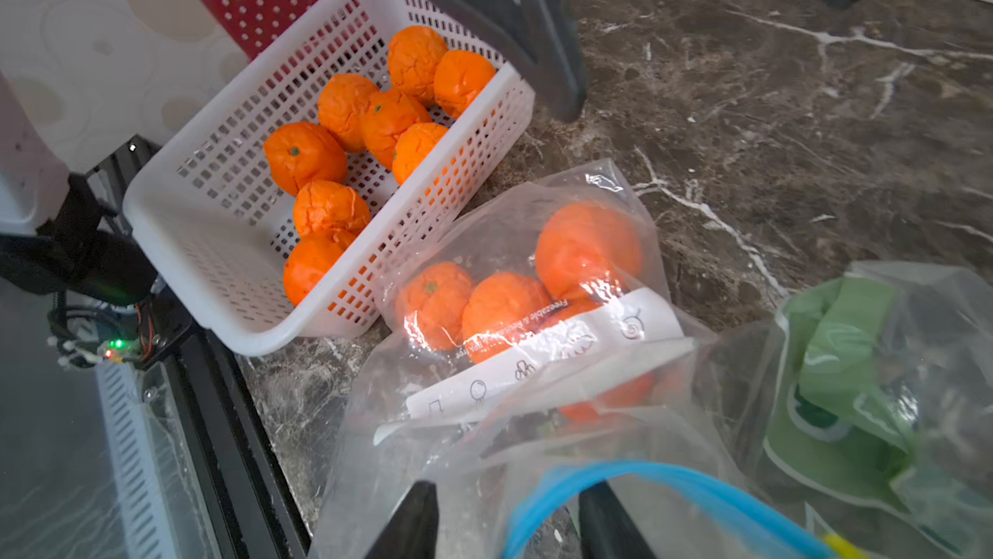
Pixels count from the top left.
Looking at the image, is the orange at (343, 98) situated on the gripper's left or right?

left

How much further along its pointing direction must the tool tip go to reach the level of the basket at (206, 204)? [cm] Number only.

29.3

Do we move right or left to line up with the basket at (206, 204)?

left

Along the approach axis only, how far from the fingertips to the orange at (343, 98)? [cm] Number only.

34.3

